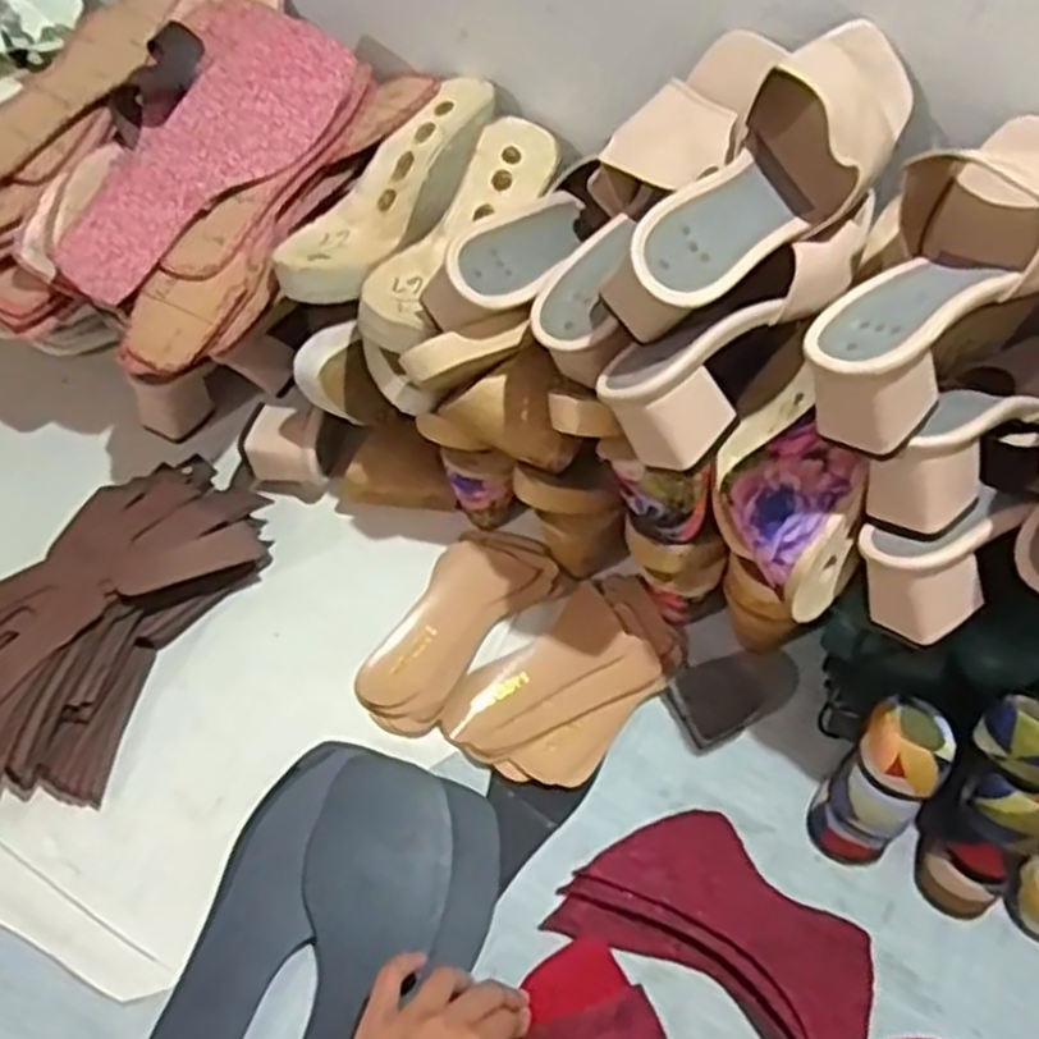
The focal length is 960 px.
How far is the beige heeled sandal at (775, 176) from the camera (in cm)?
53.9
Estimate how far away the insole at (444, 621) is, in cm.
71.4
